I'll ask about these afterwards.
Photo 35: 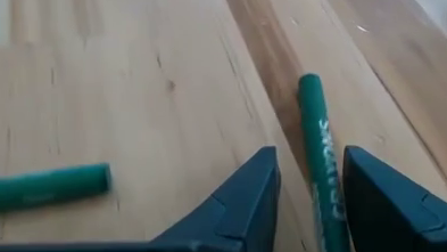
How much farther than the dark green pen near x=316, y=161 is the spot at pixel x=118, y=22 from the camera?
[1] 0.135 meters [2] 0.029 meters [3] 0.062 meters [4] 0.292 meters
[2] 0.029 meters
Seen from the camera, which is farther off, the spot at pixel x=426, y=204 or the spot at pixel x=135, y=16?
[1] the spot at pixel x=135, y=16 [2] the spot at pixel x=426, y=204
[1] the spot at pixel x=135, y=16
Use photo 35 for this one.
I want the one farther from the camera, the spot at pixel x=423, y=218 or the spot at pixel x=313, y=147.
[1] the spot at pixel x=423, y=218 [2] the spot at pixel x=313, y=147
[2] the spot at pixel x=313, y=147
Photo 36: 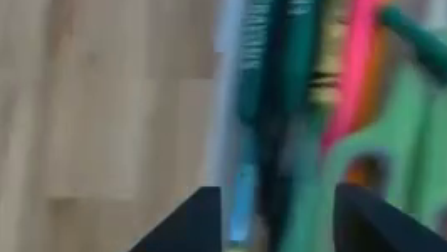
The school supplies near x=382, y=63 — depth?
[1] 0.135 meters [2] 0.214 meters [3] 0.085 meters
[2] 0.214 meters
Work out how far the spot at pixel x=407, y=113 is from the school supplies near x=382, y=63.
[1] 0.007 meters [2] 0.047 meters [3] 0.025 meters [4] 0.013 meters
[3] 0.025 meters
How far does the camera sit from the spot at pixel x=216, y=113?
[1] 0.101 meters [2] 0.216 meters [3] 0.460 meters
[2] 0.216 meters
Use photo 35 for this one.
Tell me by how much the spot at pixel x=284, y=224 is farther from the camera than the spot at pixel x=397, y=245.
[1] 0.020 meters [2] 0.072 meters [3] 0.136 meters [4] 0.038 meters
[4] 0.038 meters
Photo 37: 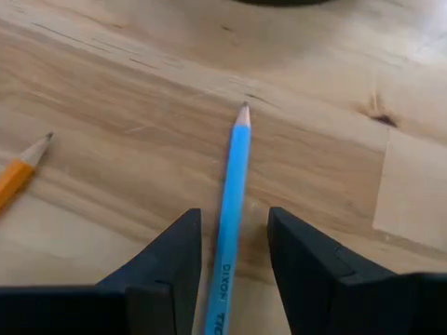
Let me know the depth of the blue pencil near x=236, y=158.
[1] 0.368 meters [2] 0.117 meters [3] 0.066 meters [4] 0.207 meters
[2] 0.117 meters
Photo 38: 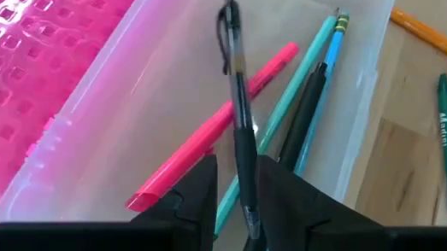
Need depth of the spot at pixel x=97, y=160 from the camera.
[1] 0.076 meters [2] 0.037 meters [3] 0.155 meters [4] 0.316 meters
[3] 0.155 meters
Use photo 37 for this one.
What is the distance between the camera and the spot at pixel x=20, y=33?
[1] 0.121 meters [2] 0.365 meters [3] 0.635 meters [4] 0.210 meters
[1] 0.121 meters
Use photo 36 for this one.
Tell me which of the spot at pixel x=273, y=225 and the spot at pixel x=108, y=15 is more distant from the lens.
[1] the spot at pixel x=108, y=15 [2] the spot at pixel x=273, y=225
[1] the spot at pixel x=108, y=15
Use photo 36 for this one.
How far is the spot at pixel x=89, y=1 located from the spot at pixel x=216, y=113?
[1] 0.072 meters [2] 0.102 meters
[1] 0.072 meters
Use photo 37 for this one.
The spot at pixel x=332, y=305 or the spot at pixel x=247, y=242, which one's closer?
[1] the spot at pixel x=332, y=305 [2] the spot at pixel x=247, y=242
[1] the spot at pixel x=332, y=305
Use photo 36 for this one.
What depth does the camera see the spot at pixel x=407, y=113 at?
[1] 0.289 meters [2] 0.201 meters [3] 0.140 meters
[2] 0.201 meters
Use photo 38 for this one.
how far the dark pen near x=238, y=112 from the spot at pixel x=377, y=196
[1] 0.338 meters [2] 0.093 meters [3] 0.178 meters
[2] 0.093 meters
